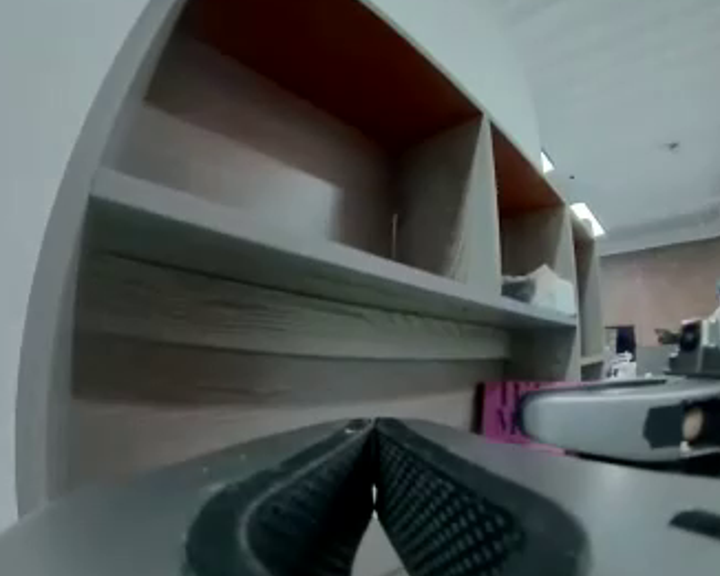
Question: I want to know how far point (250, 449) is from the camera. Answer in a sentence.
Answer: I'd say 3.5 inches.

Question: How far does the camera sit from point (208, 246)? Tell me briefly.
Answer: Roughly 6.2 inches from the viewpoint.

Question: farther from camera: point (268, 144) than point (579, 402)?
Answer: Yes

Question: What's the camera depth reading for point (283, 45)? Answer in a sentence.
Answer: Its depth is about 10.0 inches.

